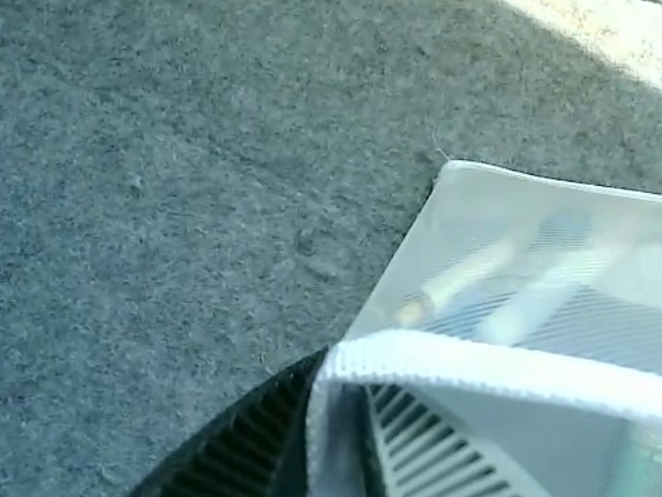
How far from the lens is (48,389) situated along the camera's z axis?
26.9cm

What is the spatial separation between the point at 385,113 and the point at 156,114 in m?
0.108

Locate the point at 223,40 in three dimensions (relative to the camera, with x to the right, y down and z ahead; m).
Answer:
(-0.052, -0.100, 0.304)

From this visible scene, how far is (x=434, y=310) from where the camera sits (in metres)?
0.259

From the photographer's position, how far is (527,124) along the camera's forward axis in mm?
297

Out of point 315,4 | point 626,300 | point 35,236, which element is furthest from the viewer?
point 315,4

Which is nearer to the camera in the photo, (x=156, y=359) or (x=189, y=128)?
(x=156, y=359)

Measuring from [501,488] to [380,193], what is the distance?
0.687ft

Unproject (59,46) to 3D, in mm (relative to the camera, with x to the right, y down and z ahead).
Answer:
(-129, -95, 302)

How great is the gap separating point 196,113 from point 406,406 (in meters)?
0.220

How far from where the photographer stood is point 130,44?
0.303 meters

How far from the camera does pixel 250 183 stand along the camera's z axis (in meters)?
0.289

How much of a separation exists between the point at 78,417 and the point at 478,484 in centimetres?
22.3

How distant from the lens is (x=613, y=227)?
270 mm

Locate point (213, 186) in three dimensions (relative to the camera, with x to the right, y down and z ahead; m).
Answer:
(-0.054, -0.028, 0.288)

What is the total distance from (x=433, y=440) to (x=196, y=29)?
0.259 metres

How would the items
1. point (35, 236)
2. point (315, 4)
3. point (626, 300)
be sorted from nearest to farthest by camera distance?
point (626, 300), point (35, 236), point (315, 4)

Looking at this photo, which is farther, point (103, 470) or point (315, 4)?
point (315, 4)

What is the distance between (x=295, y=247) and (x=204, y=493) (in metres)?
0.195

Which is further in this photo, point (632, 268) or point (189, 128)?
point (189, 128)

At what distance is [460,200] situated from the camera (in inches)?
11.09

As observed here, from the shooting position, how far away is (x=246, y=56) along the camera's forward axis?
0.302m

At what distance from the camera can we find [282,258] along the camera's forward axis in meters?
0.282
